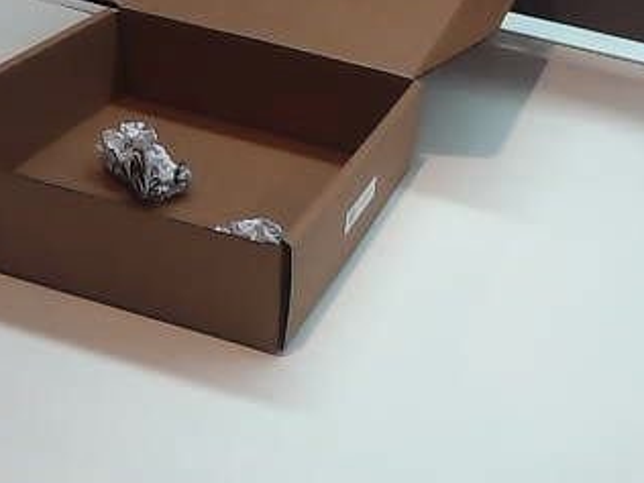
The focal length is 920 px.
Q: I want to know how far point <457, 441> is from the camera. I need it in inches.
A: Around 15.5 inches
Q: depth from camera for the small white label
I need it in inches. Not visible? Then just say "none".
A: Around 18.8 inches
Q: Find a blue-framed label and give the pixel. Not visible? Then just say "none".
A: none
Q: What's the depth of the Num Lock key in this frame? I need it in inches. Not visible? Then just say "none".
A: none
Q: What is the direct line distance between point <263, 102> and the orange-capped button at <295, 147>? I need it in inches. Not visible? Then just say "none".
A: none
